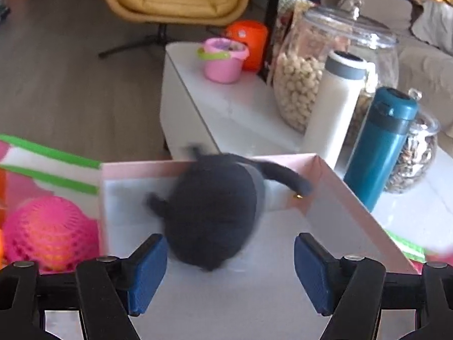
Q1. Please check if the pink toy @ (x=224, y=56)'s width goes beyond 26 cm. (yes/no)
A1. no

